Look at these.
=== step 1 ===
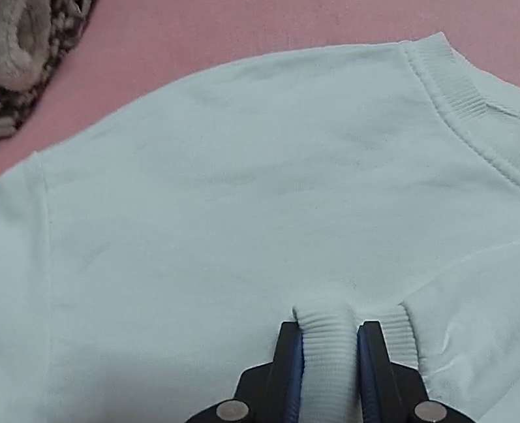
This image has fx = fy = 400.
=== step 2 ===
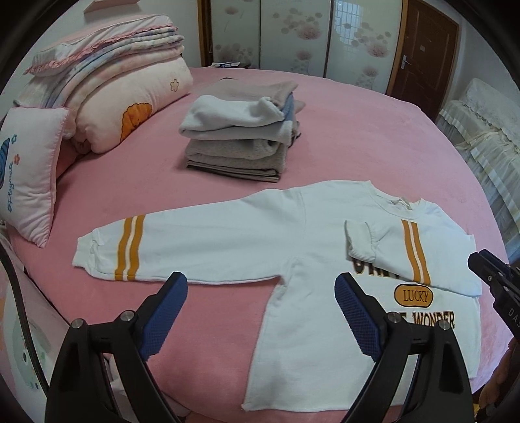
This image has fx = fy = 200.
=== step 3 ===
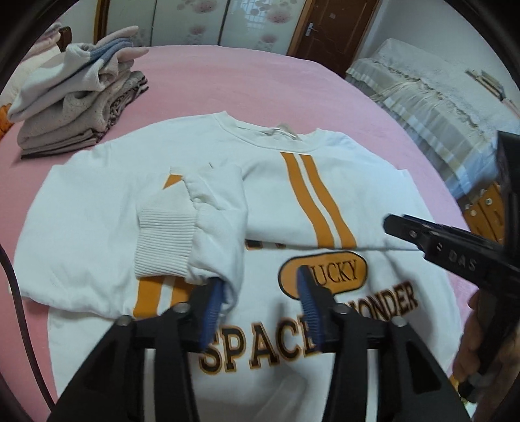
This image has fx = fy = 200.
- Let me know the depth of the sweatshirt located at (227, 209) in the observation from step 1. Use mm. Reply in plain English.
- The sweatshirt located at (227, 209) in the observation from step 1 sits 145 mm from the camera.
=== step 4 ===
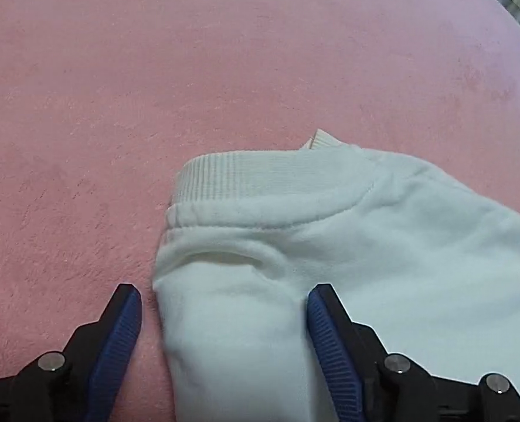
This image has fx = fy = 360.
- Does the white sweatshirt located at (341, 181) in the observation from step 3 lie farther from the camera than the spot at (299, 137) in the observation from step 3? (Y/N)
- N
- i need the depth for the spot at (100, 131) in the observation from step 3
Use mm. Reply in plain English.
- By my estimate, the spot at (100, 131) in the observation from step 3 is 215 mm from the camera.
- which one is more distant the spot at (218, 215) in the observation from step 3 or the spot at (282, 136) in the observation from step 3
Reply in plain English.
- Given the spot at (218, 215) in the observation from step 3 and the spot at (282, 136) in the observation from step 3, the farther one from the lens is the spot at (282, 136) in the observation from step 3.
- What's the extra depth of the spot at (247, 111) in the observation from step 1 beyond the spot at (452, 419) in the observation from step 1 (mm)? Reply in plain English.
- The spot at (247, 111) in the observation from step 1 is farther from the camera than the spot at (452, 419) in the observation from step 1 by 90 mm.
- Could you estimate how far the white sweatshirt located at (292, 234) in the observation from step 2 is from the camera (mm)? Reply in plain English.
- The image puts the white sweatshirt located at (292, 234) in the observation from step 2 at a depth of 328 mm.
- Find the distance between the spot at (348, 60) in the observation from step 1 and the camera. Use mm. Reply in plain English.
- The distance from the camera to the spot at (348, 60) in the observation from step 1 is 148 mm.
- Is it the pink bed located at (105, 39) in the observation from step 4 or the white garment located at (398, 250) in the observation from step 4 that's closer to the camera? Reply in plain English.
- Of the pink bed located at (105, 39) in the observation from step 4 and the white garment located at (398, 250) in the observation from step 4, the one in front from the camera's view is the white garment.
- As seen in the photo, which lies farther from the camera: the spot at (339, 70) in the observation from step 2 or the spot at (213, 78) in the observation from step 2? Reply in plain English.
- Looking at the spot at (339, 70) in the observation from step 2 and the spot at (213, 78) in the observation from step 2, the one further back is the spot at (339, 70) in the observation from step 2.
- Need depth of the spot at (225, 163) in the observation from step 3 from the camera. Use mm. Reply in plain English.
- Measured from the camera, the spot at (225, 163) in the observation from step 3 is 217 mm away.
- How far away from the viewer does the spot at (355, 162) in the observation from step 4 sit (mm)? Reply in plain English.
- Along the camera's viewing axis, the spot at (355, 162) in the observation from step 4 is 149 mm out.
